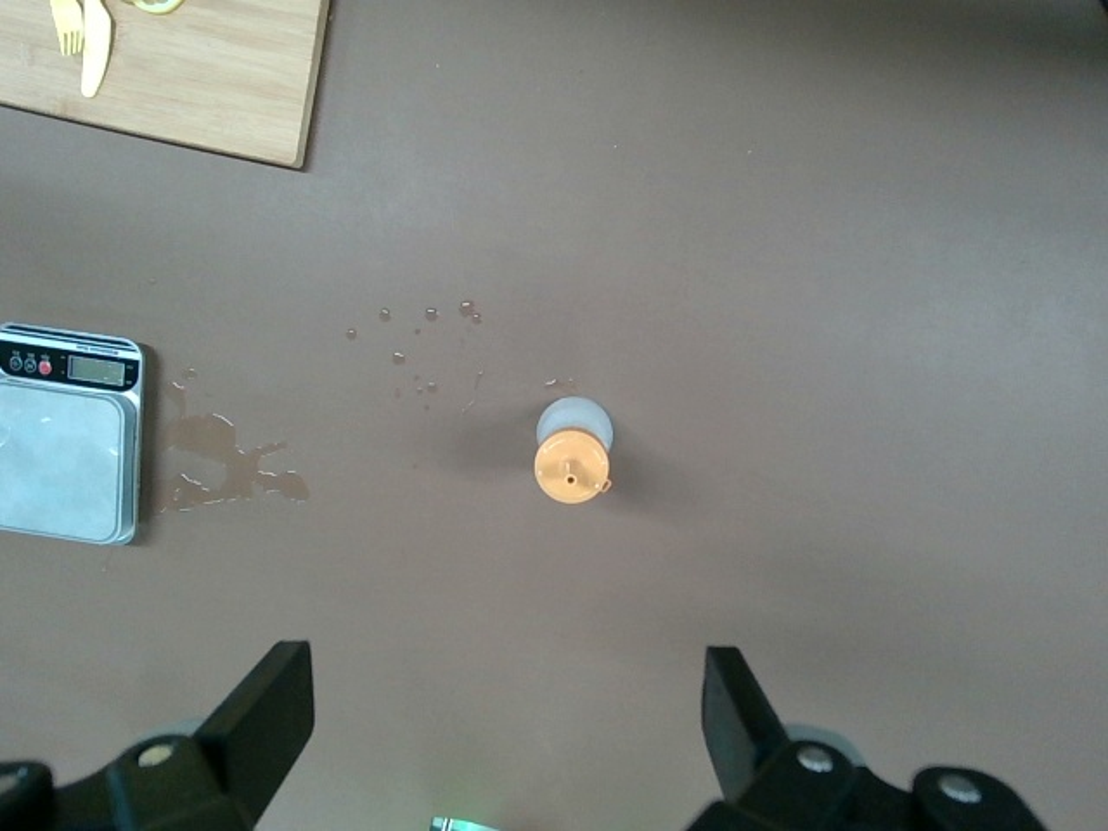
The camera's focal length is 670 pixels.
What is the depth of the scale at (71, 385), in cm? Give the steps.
Actual size ≈ 19.9 cm
Edges: (71, 331), (71, 539)
Size in pixels = 539 - 331 = 208 px
Depth = focal length × actual size / size in pixels = 670 × 19.9 / 208 = 64.1 cm
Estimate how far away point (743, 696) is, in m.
0.124
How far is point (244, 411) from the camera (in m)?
0.650
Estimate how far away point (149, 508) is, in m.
0.669
